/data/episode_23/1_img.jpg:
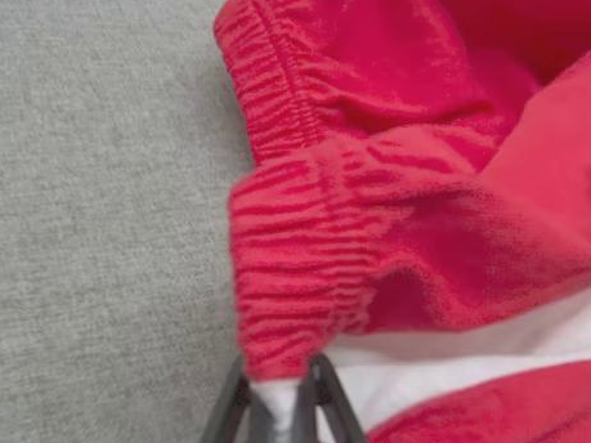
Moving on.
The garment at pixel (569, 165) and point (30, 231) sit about 124 millimetres from each other.
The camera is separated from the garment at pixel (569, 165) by 141 millimetres.
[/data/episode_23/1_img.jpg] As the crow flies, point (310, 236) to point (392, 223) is 13 millimetres.
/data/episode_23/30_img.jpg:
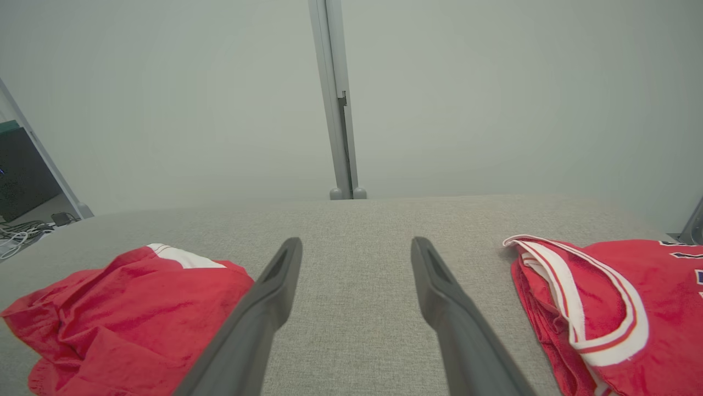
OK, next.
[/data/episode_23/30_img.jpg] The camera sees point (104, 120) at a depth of 800 millimetres.
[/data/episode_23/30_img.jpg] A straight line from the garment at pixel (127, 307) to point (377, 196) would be 669 millimetres long.
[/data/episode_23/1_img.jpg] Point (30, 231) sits 151 millimetres from the camera.
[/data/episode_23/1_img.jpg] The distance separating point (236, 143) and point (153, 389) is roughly 86 millimetres.
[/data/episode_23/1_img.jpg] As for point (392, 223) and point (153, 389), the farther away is point (153, 389).
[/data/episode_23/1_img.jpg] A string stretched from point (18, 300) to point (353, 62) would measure 107 millimetres.
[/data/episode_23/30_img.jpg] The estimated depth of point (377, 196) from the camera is 823 millimetres.
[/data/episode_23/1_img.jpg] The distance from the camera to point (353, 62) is 182 millimetres.
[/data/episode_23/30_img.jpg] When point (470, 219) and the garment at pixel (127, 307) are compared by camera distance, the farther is point (470, 219).
